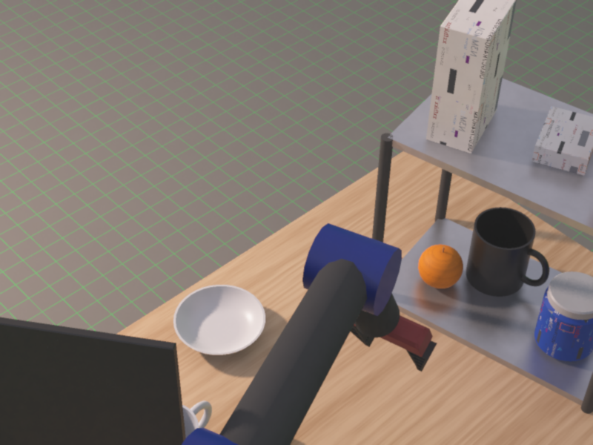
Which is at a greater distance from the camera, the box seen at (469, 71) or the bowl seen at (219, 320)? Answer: The bowl
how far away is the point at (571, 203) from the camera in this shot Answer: 1.27 m
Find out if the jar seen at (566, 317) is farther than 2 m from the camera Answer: No
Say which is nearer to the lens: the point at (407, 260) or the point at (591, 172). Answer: The point at (591, 172)
